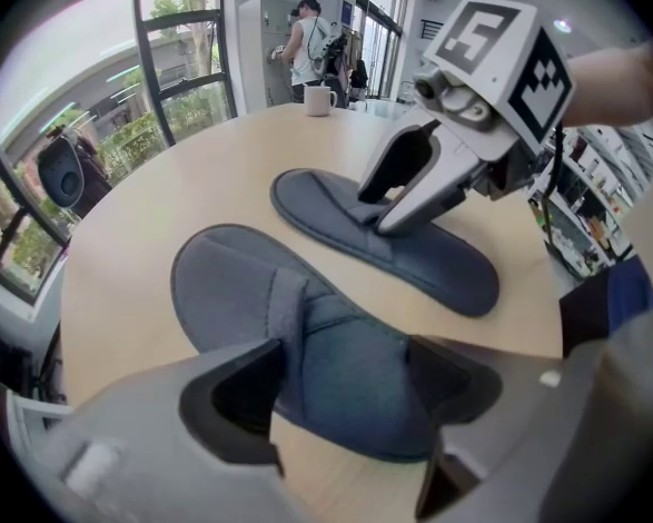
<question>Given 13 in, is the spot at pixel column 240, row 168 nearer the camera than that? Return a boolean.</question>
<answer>true</answer>
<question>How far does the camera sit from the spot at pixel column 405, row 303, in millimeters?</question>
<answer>~118 mm</answer>
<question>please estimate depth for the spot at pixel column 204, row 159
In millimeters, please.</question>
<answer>~260 mm</answer>
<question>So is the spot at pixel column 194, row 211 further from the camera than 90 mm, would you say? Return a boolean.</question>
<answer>true</answer>
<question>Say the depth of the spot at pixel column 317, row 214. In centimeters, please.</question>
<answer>~15.7 cm</answer>
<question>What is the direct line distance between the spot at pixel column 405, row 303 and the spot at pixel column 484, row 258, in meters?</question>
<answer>~0.118 m</answer>
